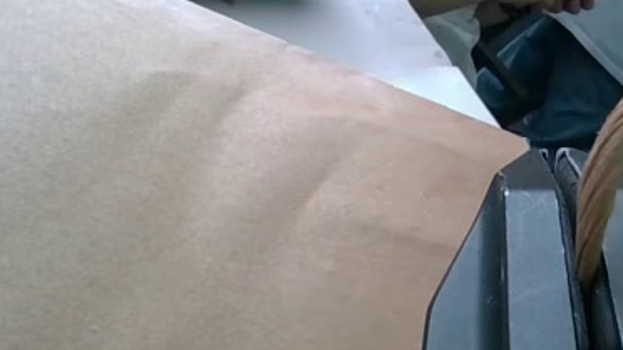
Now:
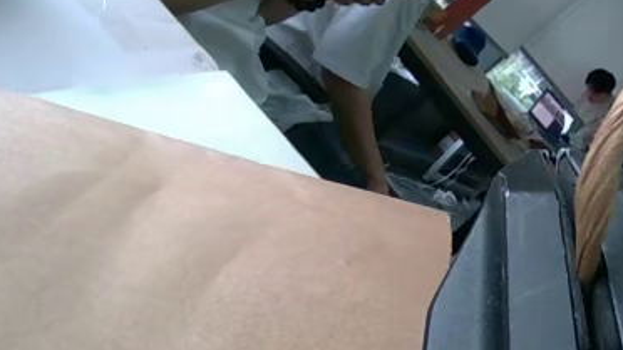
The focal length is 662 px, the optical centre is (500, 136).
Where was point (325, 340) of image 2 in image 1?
hidden
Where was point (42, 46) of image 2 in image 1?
[342, 41]
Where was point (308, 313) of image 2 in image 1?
hidden
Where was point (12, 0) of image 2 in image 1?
[324, 6]
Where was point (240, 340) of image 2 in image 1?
hidden
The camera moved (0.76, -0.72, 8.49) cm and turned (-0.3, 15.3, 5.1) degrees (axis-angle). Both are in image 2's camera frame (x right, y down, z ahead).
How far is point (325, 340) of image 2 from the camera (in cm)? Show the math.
Same point in image 1: hidden, so can't triangulate
Estimated depth ≈ 23.4 cm
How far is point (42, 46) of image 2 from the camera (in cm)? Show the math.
Same point in image 1: (342, 41)
Lens distortion: too large to triangulate
Estimated depth ≈ 40.0 cm
